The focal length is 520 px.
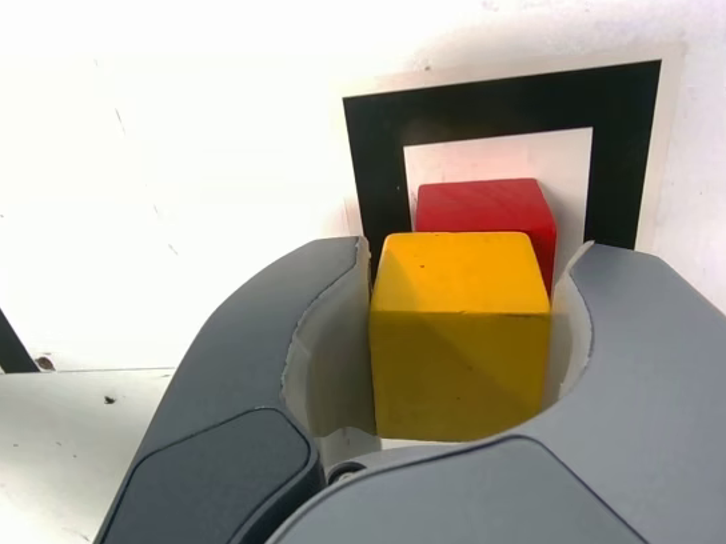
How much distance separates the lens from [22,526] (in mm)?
327

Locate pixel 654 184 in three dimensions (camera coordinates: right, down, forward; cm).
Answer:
(9.8, -2.9, 17.5)

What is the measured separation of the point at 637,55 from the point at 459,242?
84mm

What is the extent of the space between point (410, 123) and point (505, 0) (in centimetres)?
4.5

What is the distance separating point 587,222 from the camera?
184 millimetres

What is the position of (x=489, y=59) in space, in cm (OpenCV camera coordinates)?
(3.9, -6.5, 16.1)

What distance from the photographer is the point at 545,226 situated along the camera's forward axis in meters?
0.147

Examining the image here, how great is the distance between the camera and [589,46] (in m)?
0.157

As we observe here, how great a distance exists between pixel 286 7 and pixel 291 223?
72 millimetres

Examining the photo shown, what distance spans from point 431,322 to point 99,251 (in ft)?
0.525

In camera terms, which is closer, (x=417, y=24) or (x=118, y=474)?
(x=417, y=24)

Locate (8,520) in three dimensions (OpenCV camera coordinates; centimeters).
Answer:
(-22.6, 15.9, 32.6)

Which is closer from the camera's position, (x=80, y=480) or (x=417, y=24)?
(x=417, y=24)

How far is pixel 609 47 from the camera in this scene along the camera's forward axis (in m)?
0.156

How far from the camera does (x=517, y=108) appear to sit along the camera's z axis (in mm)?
168

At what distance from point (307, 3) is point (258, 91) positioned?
3.2 cm

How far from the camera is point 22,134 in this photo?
19.0cm

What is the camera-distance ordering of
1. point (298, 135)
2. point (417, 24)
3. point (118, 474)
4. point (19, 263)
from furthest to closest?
point (118, 474) > point (19, 263) > point (298, 135) > point (417, 24)

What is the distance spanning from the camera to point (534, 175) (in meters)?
0.178

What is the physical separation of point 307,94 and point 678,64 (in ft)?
0.375

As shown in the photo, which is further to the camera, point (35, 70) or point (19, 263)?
point (19, 263)

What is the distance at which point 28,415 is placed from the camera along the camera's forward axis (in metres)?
0.270

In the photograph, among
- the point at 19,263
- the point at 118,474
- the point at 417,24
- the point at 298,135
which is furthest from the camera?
the point at 118,474
